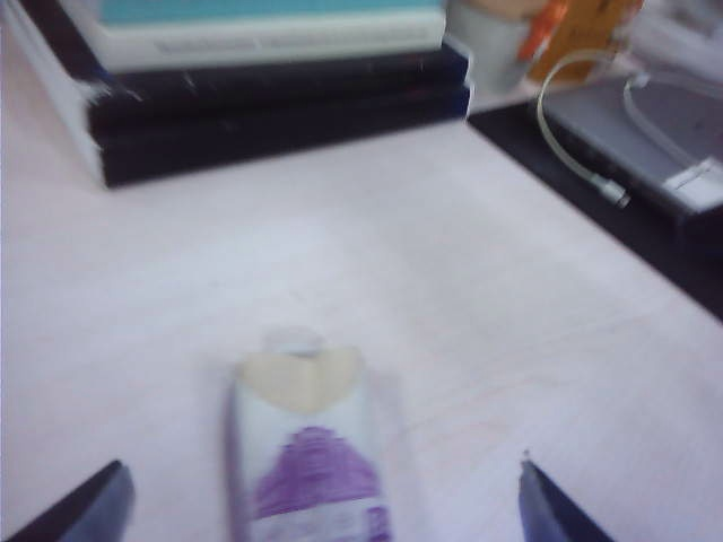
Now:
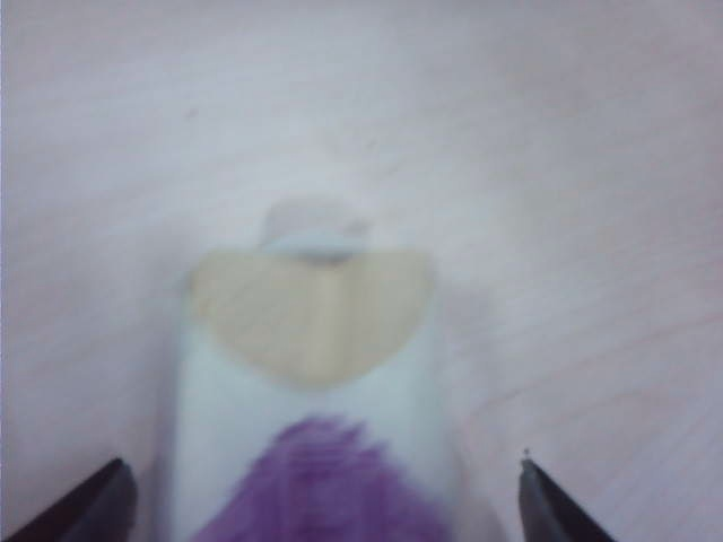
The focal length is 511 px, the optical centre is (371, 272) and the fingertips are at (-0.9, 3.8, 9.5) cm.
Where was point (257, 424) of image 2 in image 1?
[282, 430]
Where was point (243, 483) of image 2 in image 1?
[277, 457]
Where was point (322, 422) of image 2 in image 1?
[314, 427]
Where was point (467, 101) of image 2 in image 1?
[375, 270]
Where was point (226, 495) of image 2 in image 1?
[269, 462]
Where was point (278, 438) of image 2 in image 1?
[293, 436]
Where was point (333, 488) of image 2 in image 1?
[322, 456]
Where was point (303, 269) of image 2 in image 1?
[295, 359]
